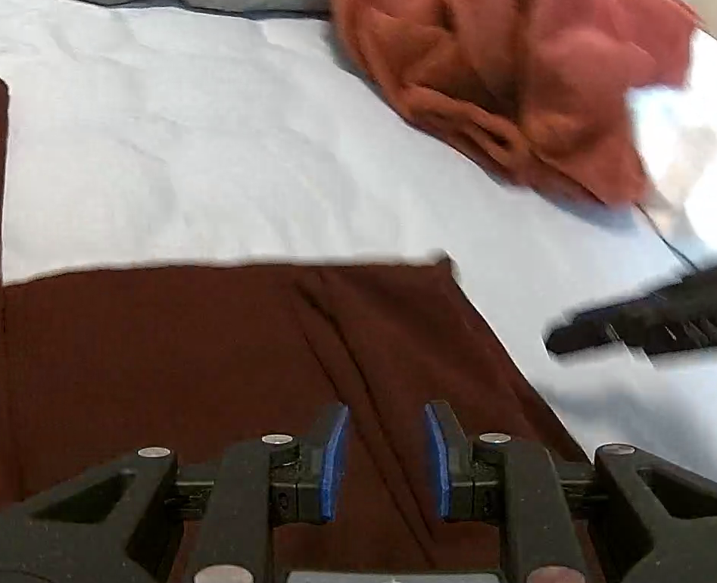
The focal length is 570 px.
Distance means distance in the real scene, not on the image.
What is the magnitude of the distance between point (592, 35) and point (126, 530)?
1.527 ft

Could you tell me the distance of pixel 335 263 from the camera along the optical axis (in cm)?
32.4

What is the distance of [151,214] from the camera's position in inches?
12.59

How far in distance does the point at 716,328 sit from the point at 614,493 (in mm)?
116

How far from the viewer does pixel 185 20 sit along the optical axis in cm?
48.7

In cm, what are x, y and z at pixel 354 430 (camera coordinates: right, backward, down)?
(-0.2, -26.3, 6.6)

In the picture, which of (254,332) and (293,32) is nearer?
(254,332)

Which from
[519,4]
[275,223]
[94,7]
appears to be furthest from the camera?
[94,7]

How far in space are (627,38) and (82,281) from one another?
450mm

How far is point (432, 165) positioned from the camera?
44.4 centimetres

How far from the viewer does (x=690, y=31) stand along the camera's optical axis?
1.379ft

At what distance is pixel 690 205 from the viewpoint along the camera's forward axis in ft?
1.53

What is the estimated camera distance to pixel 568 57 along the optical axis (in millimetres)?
396

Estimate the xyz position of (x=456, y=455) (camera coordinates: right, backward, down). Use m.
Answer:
(0.019, -0.107, 0.032)

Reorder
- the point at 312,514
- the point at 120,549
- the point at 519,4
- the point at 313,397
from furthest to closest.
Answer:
the point at 519,4 → the point at 313,397 → the point at 312,514 → the point at 120,549

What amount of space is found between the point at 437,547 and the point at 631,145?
1.187 feet

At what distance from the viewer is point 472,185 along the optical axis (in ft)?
1.46

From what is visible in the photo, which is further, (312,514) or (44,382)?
(44,382)

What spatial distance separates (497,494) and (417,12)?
1.521 ft

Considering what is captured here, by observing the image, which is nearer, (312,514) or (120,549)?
(120,549)

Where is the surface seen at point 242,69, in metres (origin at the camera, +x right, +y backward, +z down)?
(-0.102, -0.456, -0.190)

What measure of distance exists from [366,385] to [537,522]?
209 mm

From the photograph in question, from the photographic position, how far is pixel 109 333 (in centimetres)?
25.2
